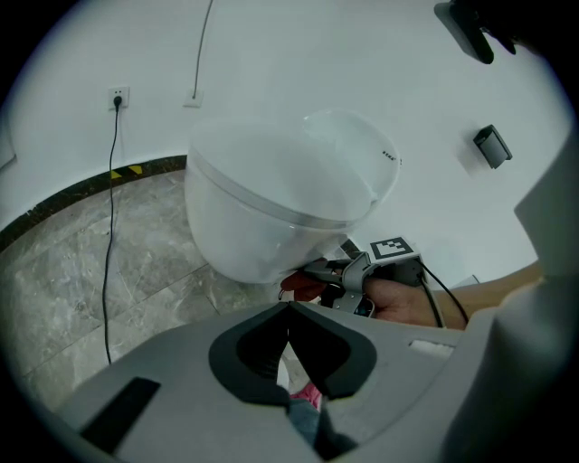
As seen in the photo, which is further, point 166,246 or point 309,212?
point 166,246

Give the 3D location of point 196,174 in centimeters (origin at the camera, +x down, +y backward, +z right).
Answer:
(-7.5, -15.1, -12.0)

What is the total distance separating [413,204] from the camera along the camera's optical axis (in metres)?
0.566

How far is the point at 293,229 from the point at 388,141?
0.479m

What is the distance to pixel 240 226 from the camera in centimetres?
17.1

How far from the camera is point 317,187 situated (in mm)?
202

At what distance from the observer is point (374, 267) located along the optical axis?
15.2 centimetres

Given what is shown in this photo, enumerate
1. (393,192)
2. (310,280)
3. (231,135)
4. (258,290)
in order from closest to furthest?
(231,135) < (310,280) < (258,290) < (393,192)

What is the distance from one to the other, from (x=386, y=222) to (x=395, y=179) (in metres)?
0.409

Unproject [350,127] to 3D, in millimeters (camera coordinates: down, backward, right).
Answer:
(-372, -393, 219)

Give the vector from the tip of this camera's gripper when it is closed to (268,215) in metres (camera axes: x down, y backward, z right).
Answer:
(-0.072, -0.042, -0.031)

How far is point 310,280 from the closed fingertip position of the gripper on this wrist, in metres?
0.139

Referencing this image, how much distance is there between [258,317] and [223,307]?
41.9 cm

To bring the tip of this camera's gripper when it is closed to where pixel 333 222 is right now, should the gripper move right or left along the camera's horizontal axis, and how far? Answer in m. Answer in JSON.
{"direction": "right", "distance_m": 0.054}

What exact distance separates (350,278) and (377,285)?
0.117ft

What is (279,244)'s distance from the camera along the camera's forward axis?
0.193 metres

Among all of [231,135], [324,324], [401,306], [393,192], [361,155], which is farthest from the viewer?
[393,192]

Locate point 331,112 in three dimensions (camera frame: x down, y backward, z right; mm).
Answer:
(-446, -401, 159)

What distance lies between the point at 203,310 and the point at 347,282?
1.435ft

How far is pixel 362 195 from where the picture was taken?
299mm

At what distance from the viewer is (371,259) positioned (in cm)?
16.3

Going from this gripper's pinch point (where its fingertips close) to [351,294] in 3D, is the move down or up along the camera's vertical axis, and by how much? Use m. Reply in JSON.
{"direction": "down", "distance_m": 0.024}

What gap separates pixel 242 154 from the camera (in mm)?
162

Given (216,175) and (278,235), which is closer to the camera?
(216,175)

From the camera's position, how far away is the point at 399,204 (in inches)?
24.06

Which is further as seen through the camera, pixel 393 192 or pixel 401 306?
pixel 393 192

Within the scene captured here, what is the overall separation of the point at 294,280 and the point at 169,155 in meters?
0.854
